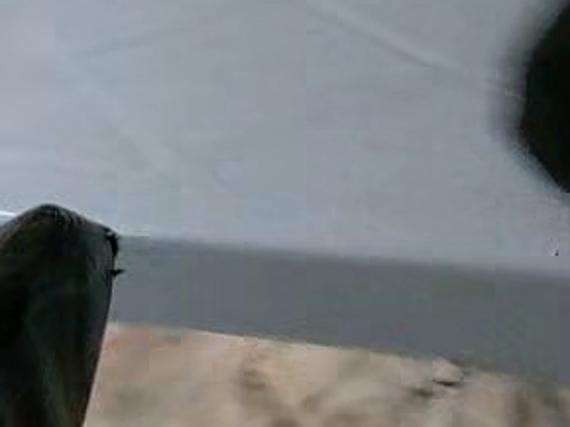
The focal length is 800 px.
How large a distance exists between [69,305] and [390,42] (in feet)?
0.700

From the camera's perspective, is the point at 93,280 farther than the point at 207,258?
No

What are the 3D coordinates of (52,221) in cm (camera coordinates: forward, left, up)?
(9.0, 2.6, -0.1)

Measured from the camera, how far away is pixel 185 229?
0.692 ft

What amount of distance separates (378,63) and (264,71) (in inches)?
1.53

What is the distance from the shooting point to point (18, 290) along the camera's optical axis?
0.245 ft

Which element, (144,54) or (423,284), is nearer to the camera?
(423,284)

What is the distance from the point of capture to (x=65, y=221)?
0.091 m

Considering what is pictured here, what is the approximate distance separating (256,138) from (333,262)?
58mm

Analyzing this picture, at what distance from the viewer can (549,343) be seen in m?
0.192

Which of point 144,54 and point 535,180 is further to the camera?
point 144,54

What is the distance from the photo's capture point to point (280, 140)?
0.780 ft

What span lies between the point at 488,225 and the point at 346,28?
0.122 m

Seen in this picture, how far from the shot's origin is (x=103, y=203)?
22.4 centimetres

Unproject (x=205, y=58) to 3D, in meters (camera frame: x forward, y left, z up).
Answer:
(0.287, 0.029, 0.055)

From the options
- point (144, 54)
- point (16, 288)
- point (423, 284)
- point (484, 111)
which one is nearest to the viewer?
point (16, 288)

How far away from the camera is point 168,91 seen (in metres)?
0.270

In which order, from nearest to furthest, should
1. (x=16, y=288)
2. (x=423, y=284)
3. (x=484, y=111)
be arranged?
1. (x=16, y=288)
2. (x=423, y=284)
3. (x=484, y=111)

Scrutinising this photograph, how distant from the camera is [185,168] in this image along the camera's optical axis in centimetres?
23.3

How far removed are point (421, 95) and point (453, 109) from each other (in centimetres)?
1.3

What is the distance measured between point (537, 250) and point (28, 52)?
0.697 ft

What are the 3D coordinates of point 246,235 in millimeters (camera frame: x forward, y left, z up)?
(206, 10, -6)

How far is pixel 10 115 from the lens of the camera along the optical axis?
271 millimetres
